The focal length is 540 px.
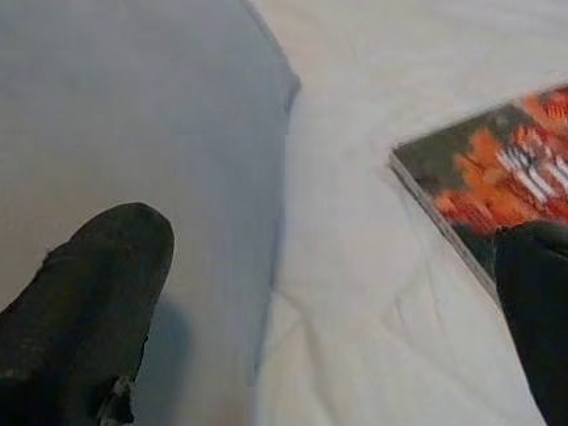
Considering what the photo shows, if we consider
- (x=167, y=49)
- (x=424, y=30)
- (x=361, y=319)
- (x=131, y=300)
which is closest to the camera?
(x=131, y=300)

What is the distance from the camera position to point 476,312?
27.7cm

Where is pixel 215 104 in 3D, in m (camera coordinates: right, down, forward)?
(-0.028, -0.045, 0.219)

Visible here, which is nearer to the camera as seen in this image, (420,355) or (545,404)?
(545,404)

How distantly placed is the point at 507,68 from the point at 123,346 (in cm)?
42.4

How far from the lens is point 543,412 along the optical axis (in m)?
0.084

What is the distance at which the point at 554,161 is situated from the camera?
32.8 centimetres

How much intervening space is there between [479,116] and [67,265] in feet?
1.110

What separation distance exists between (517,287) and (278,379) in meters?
0.190

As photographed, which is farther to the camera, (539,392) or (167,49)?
(167,49)

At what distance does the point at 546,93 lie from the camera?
366 millimetres

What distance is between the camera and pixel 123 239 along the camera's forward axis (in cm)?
8.5

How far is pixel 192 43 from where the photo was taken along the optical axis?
0.218 metres

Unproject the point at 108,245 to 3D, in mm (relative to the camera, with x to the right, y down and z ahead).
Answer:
(-27, 5, 81)

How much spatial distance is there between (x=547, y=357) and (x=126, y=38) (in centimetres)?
16.0

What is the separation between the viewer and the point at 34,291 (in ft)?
0.233

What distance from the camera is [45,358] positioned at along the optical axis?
0.061 metres

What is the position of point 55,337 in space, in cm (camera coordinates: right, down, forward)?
(-2.7, 1.5, 6.3)

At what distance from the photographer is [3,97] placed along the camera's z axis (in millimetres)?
132

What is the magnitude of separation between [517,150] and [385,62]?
153mm

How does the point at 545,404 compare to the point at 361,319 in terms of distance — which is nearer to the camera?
the point at 545,404

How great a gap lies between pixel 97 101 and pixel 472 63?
14.13 inches

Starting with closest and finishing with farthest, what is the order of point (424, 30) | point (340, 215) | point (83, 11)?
point (83, 11), point (340, 215), point (424, 30)
